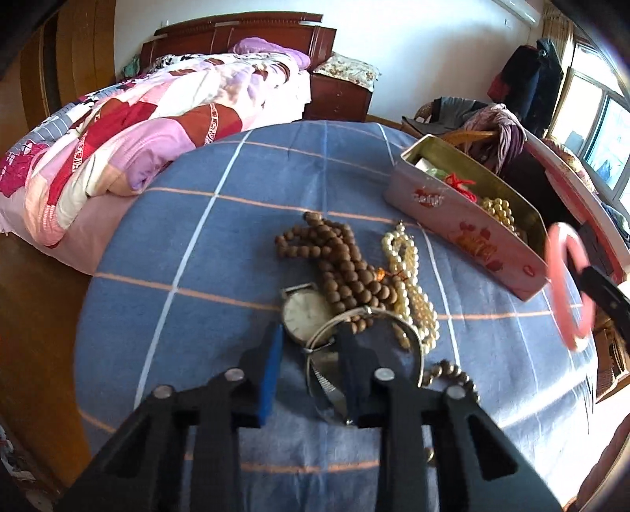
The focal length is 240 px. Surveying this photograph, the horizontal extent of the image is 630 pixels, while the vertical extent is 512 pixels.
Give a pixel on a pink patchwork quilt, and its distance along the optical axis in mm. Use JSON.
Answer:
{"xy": [130, 133], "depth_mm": 342}

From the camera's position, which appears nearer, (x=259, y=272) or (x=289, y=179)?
(x=259, y=272)

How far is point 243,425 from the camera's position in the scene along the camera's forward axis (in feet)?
0.208

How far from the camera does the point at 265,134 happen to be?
0.802 ft

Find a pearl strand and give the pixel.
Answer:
(409, 275)

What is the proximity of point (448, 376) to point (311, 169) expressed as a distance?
21.1cm

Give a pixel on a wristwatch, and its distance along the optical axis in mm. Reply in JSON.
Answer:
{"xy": [305, 317], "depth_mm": 126}

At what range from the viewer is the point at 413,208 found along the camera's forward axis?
0.203 metres

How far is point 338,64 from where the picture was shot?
1424mm

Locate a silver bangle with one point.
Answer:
[409, 335]

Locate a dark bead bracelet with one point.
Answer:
(452, 372)

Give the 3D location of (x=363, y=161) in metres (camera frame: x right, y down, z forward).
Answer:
(0.064, -0.122, 0.252)

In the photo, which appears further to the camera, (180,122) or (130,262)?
(180,122)

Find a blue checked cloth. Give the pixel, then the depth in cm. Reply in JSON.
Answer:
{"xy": [221, 244], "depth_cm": 15.3}

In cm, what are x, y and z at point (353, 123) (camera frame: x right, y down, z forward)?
(6.8, -21.4, 30.6)

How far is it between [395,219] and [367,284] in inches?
3.84

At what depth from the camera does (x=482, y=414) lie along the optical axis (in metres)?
0.050

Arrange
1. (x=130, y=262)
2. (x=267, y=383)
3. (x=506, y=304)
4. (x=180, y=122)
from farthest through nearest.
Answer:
(x=180, y=122), (x=506, y=304), (x=130, y=262), (x=267, y=383)

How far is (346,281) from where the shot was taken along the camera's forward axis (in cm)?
13.4

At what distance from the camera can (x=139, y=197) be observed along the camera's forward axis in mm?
165

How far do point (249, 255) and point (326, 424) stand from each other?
0.360ft

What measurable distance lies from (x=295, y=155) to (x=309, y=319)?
0.179 metres

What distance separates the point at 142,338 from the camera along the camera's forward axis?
10.3cm
